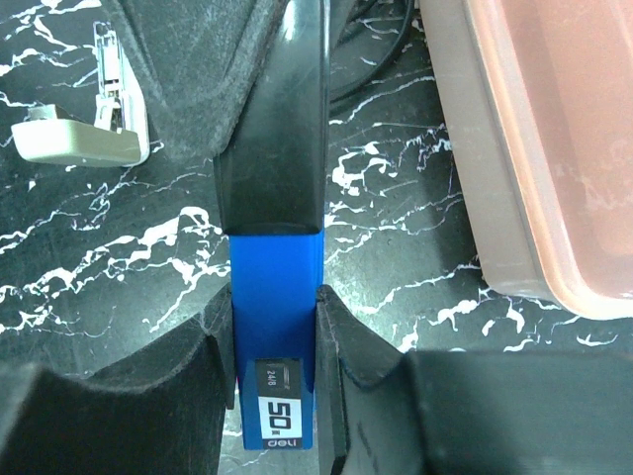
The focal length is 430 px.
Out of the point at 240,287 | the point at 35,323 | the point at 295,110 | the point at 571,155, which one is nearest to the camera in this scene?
the point at 295,110

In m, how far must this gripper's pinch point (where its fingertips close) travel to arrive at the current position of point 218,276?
0.156

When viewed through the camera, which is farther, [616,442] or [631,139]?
[631,139]

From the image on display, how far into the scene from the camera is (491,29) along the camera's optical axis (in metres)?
0.202

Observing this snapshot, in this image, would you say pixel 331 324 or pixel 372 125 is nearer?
pixel 331 324

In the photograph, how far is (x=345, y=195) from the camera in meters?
0.306

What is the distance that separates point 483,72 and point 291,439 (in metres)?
0.185

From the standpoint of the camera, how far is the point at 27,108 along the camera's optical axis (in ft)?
1.027

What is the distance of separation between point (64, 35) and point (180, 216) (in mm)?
175

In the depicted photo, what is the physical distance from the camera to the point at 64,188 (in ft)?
0.994

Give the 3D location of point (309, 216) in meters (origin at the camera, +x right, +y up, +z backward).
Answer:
(-0.002, 0.005, -0.109)

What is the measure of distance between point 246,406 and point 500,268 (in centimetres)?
18.0

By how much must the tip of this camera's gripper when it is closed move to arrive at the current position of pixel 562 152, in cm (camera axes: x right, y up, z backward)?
(11.2, 5.3, -2.7)

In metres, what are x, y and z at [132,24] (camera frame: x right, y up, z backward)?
(-0.039, 0.045, -0.089)

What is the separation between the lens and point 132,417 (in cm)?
4.8

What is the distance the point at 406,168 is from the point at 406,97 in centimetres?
5.5

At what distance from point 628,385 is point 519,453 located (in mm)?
11

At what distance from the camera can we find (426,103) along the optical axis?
31.9 cm

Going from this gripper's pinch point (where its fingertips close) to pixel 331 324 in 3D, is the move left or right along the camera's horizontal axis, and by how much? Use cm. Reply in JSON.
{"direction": "right", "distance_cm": 1.7}

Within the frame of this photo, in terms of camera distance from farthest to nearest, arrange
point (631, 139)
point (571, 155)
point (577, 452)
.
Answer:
point (571, 155) → point (631, 139) → point (577, 452)

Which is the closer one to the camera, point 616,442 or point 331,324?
point 616,442

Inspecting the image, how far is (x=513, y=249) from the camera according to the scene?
8.97 inches

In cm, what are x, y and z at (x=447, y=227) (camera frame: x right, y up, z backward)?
(9.1, 0.7, -30.3)

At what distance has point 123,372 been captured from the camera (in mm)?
72

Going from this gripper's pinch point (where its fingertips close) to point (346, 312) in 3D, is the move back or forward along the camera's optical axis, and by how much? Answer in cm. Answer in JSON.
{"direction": "back", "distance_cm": 3.6}

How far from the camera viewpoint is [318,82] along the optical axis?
9.6 centimetres

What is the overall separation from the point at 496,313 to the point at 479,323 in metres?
0.013
